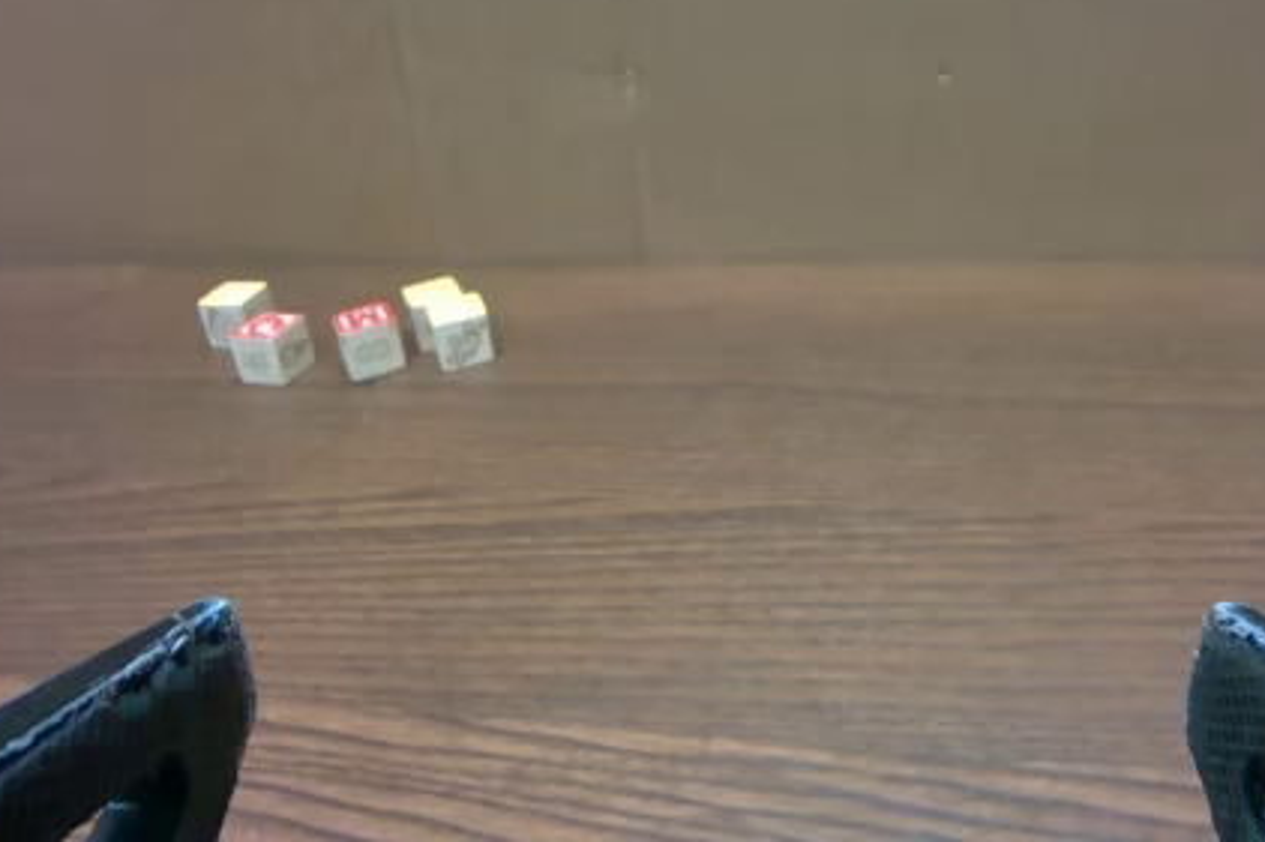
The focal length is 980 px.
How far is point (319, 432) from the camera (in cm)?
49.0
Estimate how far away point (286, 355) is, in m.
0.535
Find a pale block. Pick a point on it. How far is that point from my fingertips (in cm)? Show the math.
Where the fingertips would meet: at (711, 655), depth ~ 9.5 cm
Pale block: at (274, 346), depth ~ 52.8 cm
Ahead = object depth - fingertip depth = 52.8 - 9.5 = 43.3 cm
Right of the fingertips ~ -23.9 cm
Down from the fingertips ~ -0.9 cm
Distance = sqrt(ahead**2 + right**2 + down**2) = sqrt(43.3**2 + (-23.9)**2 + (-0.9)**2) = 49.5 cm
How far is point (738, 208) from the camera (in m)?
0.626
